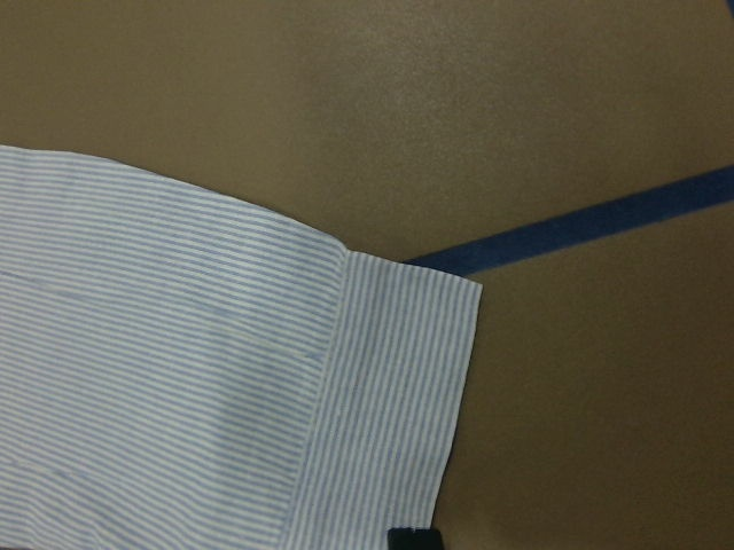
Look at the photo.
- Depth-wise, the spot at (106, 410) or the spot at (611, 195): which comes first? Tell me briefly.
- I'd say the spot at (611, 195).
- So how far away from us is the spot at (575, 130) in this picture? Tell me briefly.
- 16.6 cm or so.
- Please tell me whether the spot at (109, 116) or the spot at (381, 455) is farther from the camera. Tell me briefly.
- The spot at (109, 116), I'd say.
